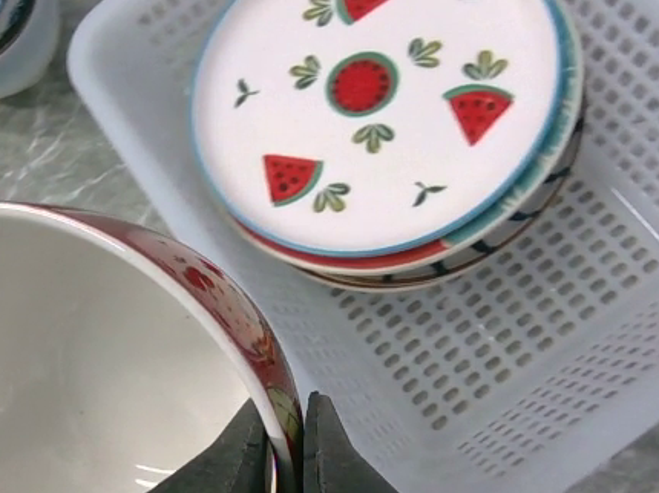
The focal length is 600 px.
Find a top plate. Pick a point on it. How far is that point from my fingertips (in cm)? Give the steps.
Where the fingertips would meet: at (288, 408), depth ≈ 14.9 cm
Top plate: at (351, 91), depth ≈ 34.2 cm
Forward = object depth − fingertip depth = 34.2 − 14.9 = 19.3 cm
Right of the fingertips ≈ 2.9 cm
Down from the fingertips ≈ -15.7 cm
Total distance = √(forward² + right² + down²) = √(19.3² + 2.9² + (-15.7)²) = 25.0 cm
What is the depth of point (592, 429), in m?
0.258
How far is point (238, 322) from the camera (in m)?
0.119
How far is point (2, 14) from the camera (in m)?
0.375
